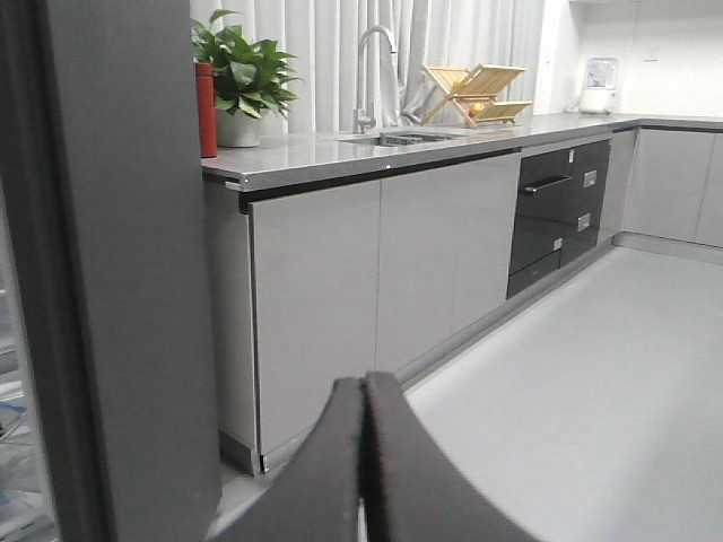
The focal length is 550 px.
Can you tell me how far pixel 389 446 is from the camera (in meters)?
0.084

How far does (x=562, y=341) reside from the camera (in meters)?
2.177

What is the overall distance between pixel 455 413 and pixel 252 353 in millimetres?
733

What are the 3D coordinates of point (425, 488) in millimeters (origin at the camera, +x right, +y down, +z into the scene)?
(8, 30, 73)

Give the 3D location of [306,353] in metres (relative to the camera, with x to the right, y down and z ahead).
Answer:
(-0.148, 0.237, 1.382)

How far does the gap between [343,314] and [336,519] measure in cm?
140.1

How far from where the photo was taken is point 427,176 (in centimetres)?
173.1

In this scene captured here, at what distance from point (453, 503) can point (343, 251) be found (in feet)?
4.537

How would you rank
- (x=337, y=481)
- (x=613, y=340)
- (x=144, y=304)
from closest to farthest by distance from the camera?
(x=337, y=481) → (x=144, y=304) → (x=613, y=340)

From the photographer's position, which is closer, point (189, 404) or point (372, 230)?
point (189, 404)

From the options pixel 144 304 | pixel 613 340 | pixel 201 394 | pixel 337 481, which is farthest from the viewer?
pixel 613 340

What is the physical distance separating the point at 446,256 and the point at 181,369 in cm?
102.9

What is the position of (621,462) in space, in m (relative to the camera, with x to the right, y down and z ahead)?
(0.726, 0.577, 1.584)

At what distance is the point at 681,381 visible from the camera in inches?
78.40

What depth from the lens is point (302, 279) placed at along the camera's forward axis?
1.347 m

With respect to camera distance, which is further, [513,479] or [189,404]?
[513,479]

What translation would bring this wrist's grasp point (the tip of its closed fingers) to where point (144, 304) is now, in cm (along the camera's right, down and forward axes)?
(-35.7, 4.1, 77.6)

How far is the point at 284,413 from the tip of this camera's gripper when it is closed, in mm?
1310

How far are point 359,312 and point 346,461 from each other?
143.7cm

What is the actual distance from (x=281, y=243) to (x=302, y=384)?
365mm

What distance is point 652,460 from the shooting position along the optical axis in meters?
1.598

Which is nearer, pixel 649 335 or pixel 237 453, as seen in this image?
pixel 237 453

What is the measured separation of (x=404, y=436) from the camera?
0.287 ft

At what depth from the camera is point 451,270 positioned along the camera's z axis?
1.881m

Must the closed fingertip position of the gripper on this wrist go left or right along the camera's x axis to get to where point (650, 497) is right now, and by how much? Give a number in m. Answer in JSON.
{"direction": "right", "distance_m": 0.745}

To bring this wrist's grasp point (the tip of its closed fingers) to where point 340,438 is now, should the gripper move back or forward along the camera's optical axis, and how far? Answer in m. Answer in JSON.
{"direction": "back", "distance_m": 0.031}

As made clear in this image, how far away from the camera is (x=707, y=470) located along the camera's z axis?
1.567 m
